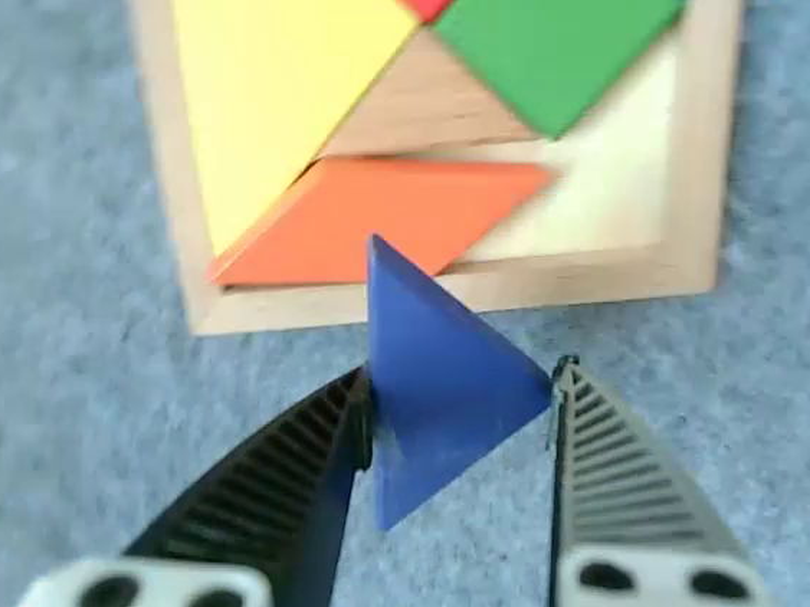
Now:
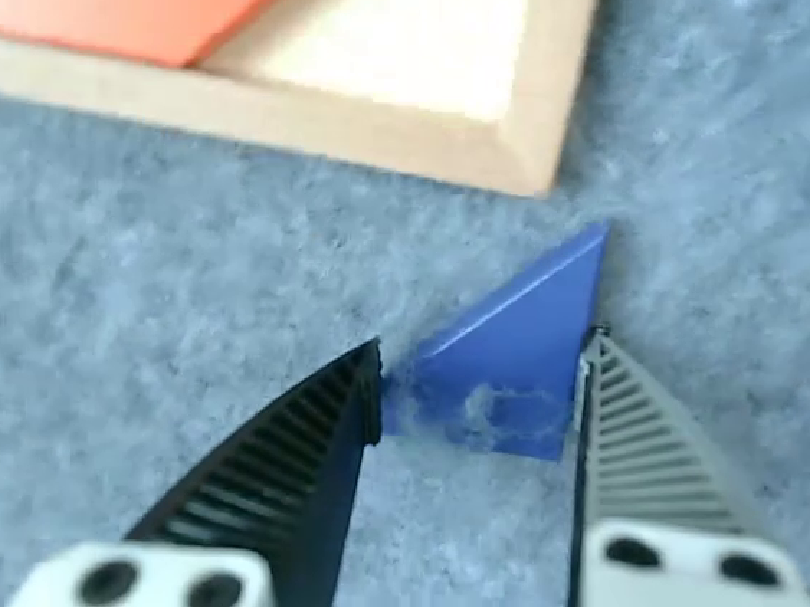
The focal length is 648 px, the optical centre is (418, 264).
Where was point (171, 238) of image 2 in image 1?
hidden
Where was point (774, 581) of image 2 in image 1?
on the gripper
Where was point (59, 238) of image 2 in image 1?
hidden
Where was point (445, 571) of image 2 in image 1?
hidden
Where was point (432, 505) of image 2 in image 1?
hidden
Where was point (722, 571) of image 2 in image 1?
on the gripper
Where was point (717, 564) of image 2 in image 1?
on the gripper
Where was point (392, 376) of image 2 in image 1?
hidden
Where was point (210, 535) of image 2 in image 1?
on the gripper
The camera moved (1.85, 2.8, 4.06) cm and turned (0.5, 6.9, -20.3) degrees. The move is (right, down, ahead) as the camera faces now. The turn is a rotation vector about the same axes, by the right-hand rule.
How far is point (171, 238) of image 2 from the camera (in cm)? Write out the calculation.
In image 1: hidden, so can't triangulate
Estimated depth ≈ 12.4 cm
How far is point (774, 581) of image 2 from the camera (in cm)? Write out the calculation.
In image 1: it moves with the camera, so can't triangulate
Estimated depth ≈ 6.9 cm
